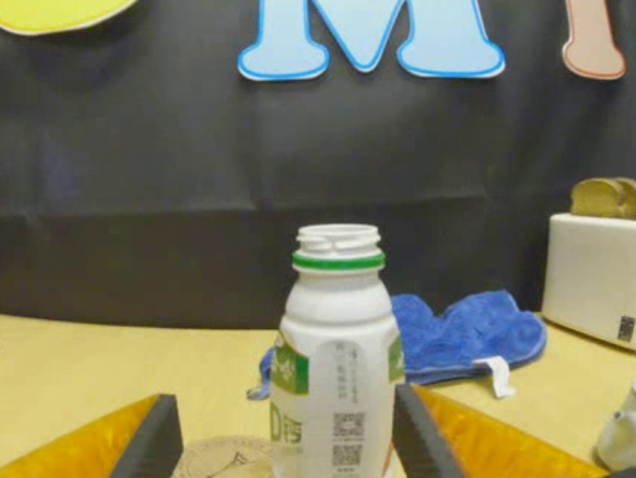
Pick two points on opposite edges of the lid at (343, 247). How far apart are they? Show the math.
True size ≈ 3.2 cm
Edges: (298, 247), (376, 247)
Size in pixels = 376 − 298 = 78 px
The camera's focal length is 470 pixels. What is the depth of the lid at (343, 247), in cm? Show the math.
Distance from the camera = focal length × true size ÷ size in pixels = 470 × 3.2 ÷ 78 = 19.3 cm
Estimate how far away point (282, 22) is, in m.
0.554
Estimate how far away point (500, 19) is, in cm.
55.8
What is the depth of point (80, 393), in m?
0.380
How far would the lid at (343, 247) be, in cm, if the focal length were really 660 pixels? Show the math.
Distance from the camera = focal length × true size ÷ size in pixels = 660 × 3.2 ÷ 78 = 27.1 cm
